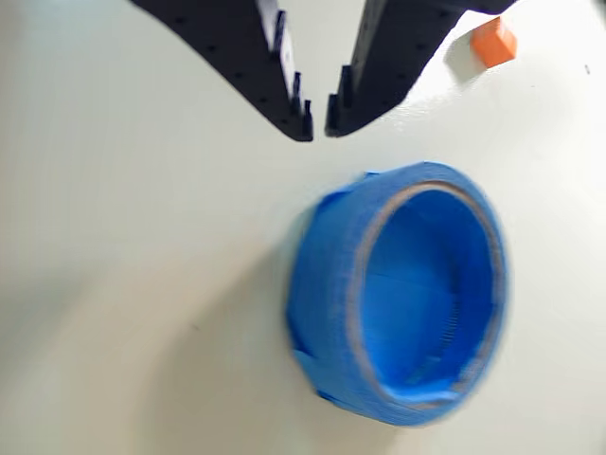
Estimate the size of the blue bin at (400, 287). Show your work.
Physical size ≈ 5.9 cm
Opposite edges: (363, 415), (436, 163)
Size in the image = sqrt((436 - 363)^2 + (415 - 163)^2) = 262 px
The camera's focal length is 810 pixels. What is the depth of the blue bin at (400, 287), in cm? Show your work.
Distance from the camera = focal length * physical size / size in the image = 810 * 5.9 / 262 = 18.2 cm
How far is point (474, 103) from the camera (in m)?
0.20
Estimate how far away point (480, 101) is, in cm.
20.0
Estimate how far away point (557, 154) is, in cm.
21.7
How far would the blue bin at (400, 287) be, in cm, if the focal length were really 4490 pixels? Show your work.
Distance from the camera = focal length * physical size / size in the image = 4490 * 5.9 / 262 = 101.1 cm
